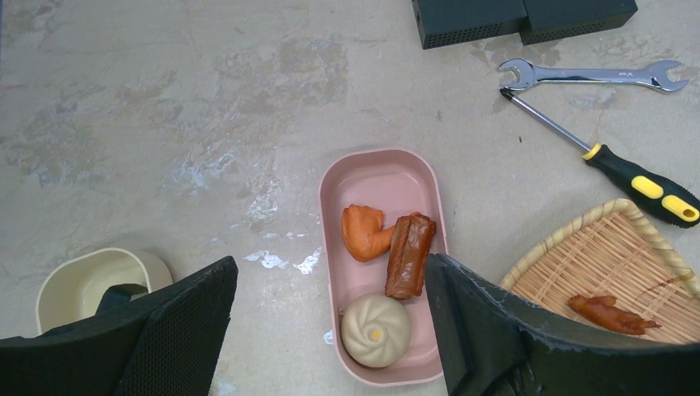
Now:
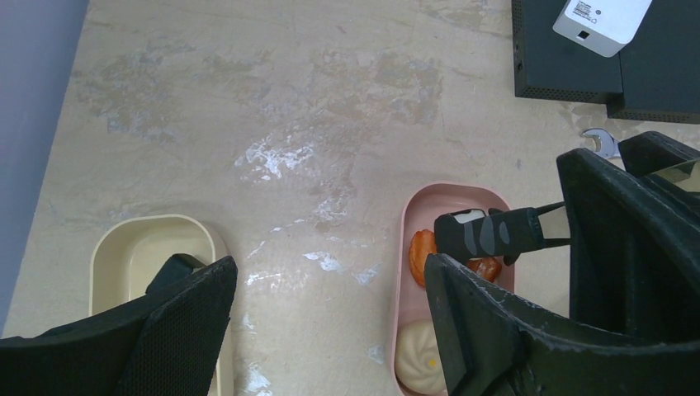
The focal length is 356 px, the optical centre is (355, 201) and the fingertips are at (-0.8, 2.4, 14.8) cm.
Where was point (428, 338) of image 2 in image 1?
[369, 311]
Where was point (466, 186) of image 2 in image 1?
[379, 152]
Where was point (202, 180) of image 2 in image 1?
[136, 210]
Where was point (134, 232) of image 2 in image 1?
[78, 274]
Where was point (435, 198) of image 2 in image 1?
[356, 171]
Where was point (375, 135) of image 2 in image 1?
[290, 125]
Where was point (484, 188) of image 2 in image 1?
[398, 149]
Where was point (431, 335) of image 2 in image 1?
[372, 308]
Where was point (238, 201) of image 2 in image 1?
[173, 222]
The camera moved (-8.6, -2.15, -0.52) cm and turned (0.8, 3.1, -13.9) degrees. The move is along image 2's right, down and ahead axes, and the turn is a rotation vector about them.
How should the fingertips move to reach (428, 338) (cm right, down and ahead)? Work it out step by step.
Match in image 1: (369, 311)
Lens distortion: small
With the camera's turn undone = (369, 311) rotated by (-0.8, -3.1, 13.9) degrees = (322, 314)
Parallax in x = 322 − 428 = -106 px
Pixels from centre = 322 − 355 = -33 px
Depth = (focal length × move right − pixels from centre × move ahead) ÷ parallax = (356 × (-8.6) − (-33) × (-0.52)) ÷ (-106) = (-3061.6 − 17.16) ÷ (-106) = -3078.76 ÷ (-106) = 29.0 cm
Right of the camera = (x − centre x) × depth ÷ focal length = (428 − 355) × 29.0 ÷ 356 = 5.9 cm
Down from the camera = (y − centre y) × depth ÷ focal length = (338 − 201) × 29.0 ÷ 356 = 11.2 cm
From the fingertips = (right, down, depth) − fingertips = (5.9, 11.2, 29.0) − (-0.8, 2.4, 14.8) = (6.7, 8.8, 14.2) cm
Between the fingers? no
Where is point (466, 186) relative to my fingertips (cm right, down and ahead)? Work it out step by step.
Match in image 1: (379, 152)
Lens distortion: small
With the camera's turn undone = (379, 152) rotated by (-0.8, -3.1, 13.9) degrees = (370, 162)
Parallax in x = 370 − 466 = -96 px
Pixels from centre = 370 − 355 = 15 px
Depth = (focal length × move right − pixels from centre × move ahead) ÷ parallax = (356 × (-8.6) − 15 × (-0.52)) ÷ (-96) = (-3061.6 − (-7.8)) ÷ (-96) = -3053.8 ÷ (-96) = 31.8 cm
Right of the camera = (x − centre x) × depth ÷ focal length = (466 − 355) × 31.8 ÷ 356 = 9.9 cm
Down from the camera = (y − centre y) × depth ÷ focal length = (186 − 201) × 31.8 ÷ 356 = -1.3 cm
From the fingertips = (right, down, depth) − fingertips = (9.9, -1.3, 31.8) − (-0.8, 2.4, 14.8) = (10.7, -3.7, 17.0) cm
Between the fingers? no
